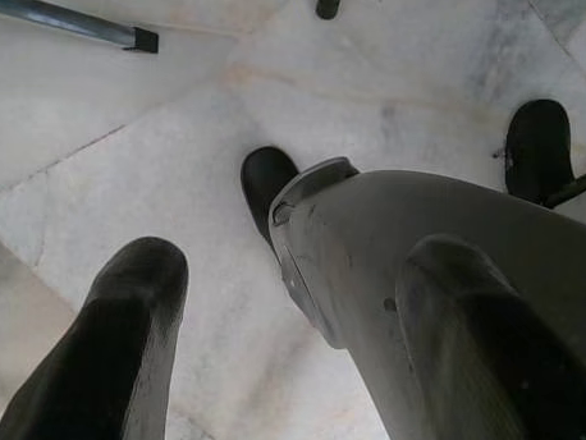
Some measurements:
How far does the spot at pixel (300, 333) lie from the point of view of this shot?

~61.4 cm

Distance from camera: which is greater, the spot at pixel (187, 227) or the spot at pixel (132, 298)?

The spot at pixel (187, 227)

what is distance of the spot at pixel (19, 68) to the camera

~53.7 cm

